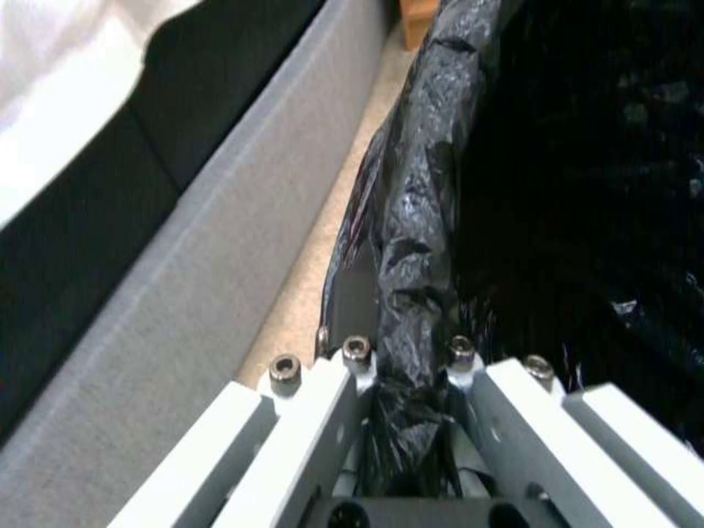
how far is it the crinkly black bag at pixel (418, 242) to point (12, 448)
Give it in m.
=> 0.377 metres
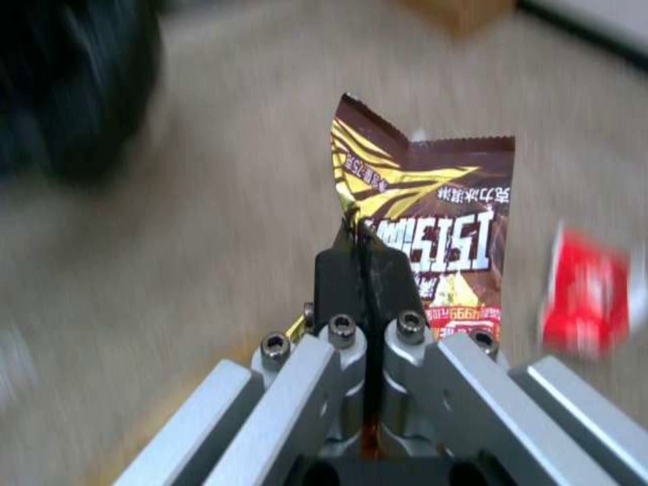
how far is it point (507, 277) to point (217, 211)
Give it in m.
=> 0.409 metres
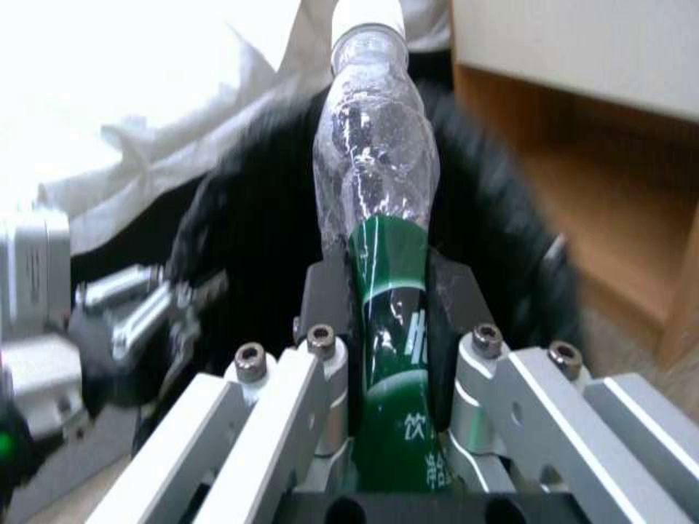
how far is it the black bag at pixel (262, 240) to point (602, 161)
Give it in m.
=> 0.726 metres
